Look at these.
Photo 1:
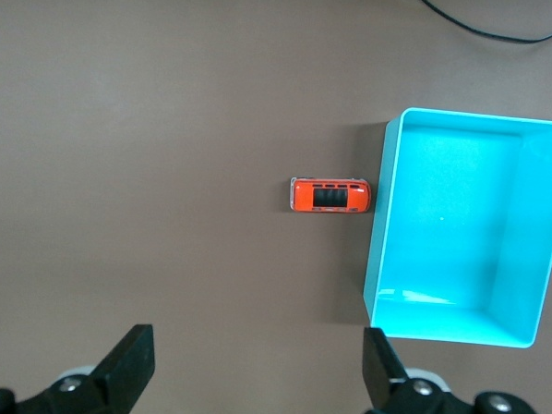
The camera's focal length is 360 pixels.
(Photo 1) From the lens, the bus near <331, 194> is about 517 millimeters away.
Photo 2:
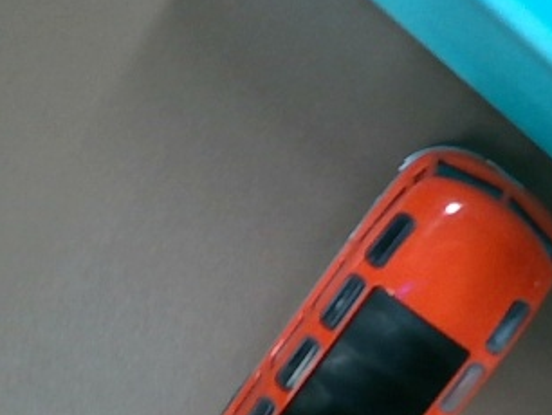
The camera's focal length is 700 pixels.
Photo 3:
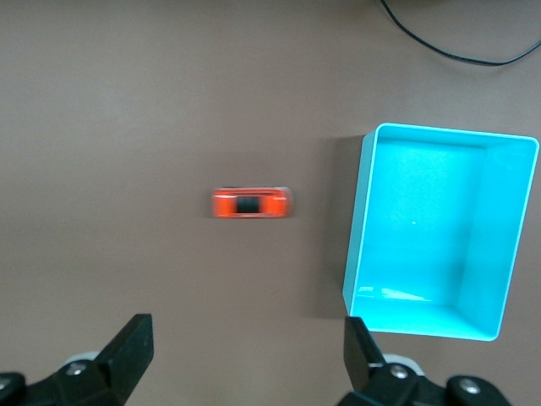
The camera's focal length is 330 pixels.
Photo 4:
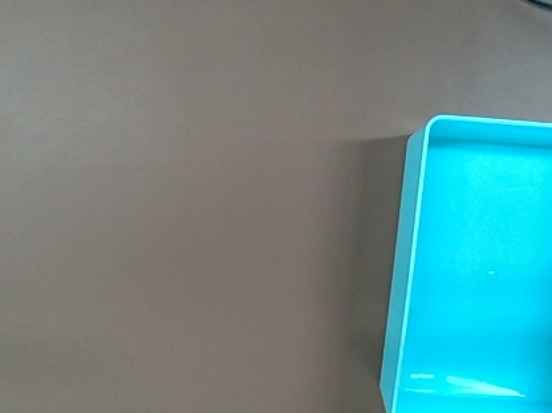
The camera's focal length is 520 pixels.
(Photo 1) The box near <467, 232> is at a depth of 581 millimeters.
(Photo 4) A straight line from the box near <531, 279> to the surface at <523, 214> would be 76 millimeters long.
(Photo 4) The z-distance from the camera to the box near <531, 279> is 577 millimeters.
